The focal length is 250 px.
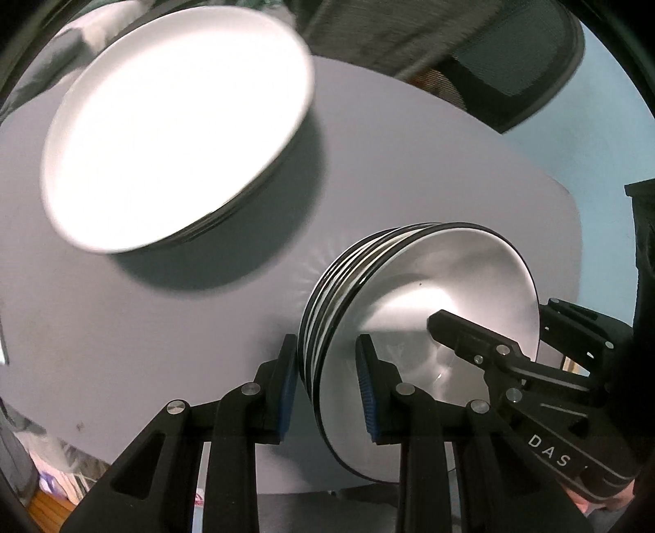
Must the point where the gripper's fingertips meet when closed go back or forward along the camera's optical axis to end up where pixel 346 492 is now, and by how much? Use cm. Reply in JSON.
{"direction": "forward", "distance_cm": 3.3}

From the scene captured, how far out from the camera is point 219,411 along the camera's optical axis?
2.51 inches

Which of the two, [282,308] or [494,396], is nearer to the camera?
[494,396]

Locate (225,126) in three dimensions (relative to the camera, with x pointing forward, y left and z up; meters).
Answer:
(0.117, 0.058, 0.085)

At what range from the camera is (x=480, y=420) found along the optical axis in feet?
0.190

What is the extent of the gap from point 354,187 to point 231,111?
9.0 cm

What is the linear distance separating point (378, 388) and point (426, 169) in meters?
0.149

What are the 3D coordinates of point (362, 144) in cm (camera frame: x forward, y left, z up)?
(14.7, -2.4, 8.5)

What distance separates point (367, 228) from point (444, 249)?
0.163ft

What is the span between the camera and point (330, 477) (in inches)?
6.30

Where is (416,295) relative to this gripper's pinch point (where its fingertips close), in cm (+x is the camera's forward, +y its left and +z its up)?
(1.3, -5.4, 2.3)

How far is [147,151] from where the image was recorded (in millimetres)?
101

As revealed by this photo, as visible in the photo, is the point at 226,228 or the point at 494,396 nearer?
the point at 494,396

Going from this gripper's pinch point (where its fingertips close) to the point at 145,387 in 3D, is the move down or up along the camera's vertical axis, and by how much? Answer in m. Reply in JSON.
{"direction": "down", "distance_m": 0.040}

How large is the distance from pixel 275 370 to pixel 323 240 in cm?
8.1

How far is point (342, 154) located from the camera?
0.475 feet

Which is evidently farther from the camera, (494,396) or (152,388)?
(152,388)

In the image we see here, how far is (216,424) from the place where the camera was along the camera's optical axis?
5.8 centimetres

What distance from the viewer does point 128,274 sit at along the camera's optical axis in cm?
12.0

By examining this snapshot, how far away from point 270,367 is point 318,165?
0.115 metres

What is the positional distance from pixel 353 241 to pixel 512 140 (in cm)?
22.2

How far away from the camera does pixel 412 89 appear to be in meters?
0.152

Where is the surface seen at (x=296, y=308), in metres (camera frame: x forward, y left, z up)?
(0.145, 0.018, -0.019)

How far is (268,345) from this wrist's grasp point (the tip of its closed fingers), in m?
0.037

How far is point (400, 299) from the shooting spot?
0.465 feet
